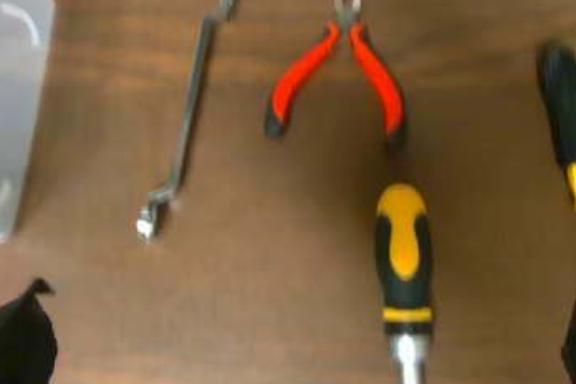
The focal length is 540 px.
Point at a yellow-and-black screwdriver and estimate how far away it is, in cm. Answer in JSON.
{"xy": [403, 234], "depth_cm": 26.8}
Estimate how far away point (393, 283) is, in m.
0.263
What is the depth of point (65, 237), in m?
0.298
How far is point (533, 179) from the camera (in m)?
0.308
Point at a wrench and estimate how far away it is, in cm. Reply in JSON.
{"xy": [161, 196], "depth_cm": 30.0}
